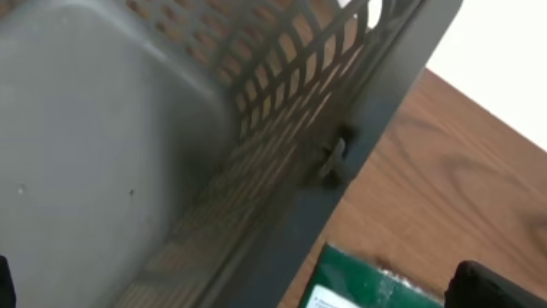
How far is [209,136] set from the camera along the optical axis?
1.410 ft

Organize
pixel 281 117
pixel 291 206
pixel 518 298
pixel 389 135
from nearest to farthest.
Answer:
pixel 518 298 → pixel 291 206 → pixel 281 117 → pixel 389 135

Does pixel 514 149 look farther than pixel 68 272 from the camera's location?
Yes

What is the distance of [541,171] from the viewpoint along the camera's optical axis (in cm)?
59.3

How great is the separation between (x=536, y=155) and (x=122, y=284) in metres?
0.504

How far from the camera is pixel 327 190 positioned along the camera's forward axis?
166 mm

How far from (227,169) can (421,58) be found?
20.4 cm

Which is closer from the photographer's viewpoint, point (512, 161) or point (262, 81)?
point (262, 81)

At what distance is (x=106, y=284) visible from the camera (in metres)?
0.362

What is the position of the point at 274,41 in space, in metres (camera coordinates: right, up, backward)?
(0.000, 0.087, -0.356)

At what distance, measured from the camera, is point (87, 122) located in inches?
15.64

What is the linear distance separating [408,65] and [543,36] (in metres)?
0.374

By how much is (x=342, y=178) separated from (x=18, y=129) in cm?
31.7

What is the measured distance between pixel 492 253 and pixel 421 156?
0.124m

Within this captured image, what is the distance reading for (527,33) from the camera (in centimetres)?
49.4

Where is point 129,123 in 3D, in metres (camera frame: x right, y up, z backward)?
(-0.129, 0.027, -0.410)

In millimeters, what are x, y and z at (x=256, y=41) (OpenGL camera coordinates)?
(-14, 90, -370)

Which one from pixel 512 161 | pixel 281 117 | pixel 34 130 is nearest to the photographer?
pixel 281 117

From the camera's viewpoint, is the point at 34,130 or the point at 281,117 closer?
the point at 281,117

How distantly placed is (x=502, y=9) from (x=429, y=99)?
128mm

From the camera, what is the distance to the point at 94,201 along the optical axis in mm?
379

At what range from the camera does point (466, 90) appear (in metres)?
0.588

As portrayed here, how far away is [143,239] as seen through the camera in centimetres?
38.1
